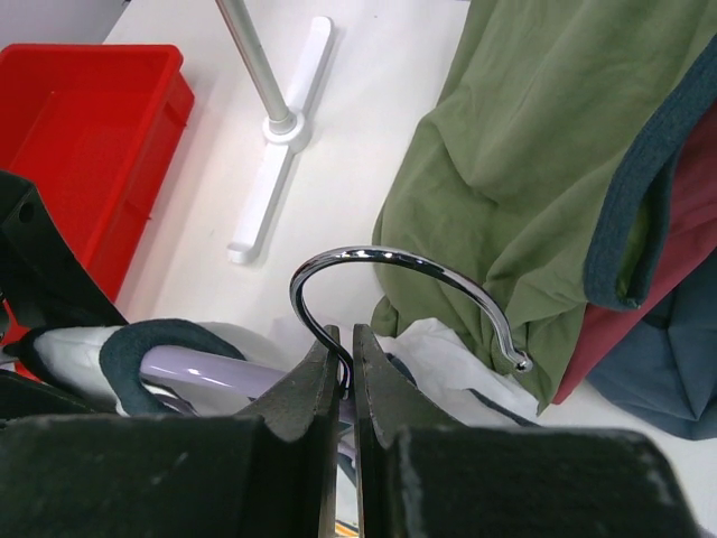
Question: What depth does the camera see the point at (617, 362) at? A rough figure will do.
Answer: The point at (617, 362) sits about 35 centimeters away.

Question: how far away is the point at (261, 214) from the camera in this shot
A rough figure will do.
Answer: About 51 centimeters from the camera.

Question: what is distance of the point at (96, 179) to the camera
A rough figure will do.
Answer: 60 centimeters from the camera.

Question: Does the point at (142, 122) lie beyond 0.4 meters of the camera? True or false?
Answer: true

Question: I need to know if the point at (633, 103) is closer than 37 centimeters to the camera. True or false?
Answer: true

